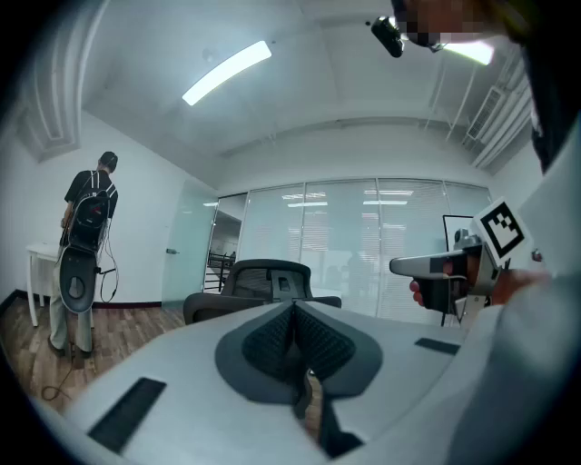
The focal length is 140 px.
Find the distance between the spot at pixel (190,253) and the camera. I need it in m. Round it. Answer in a sentence.
From the viewpoint of this photo, the spot at pixel (190,253) is 2.3 m away.
how far is the spot at pixel (365,148) from the spot at pixel (257,156) in real life
I need it in m. Round it. Answer in a sentence.
The 3D distance between the spot at pixel (257,156) and the spot at pixel (365,148) comes to 2.1 m.
Depth reading at the spot at pixel (365,148)? I need it in m. Round it. Answer in a sentence.
Looking through the camera, the spot at pixel (365,148) is about 1.8 m away.
depth of the spot at pixel (257,156)
I need it in m. Round it. Answer in a sentence.
In camera coordinates, the spot at pixel (257,156) has a depth of 2.7 m.
What's the depth to the spot at pixel (260,173)? I need it in m. Round it. Answer in a sentence.
From where the picture was taken, the spot at pixel (260,173) is about 2.5 m away.
What distance separates the spot at pixel (211,136) from the camera? I need it in m. Round it. Answer in a sentence.
Measured from the camera, the spot at pixel (211,136) is 2.3 m away.
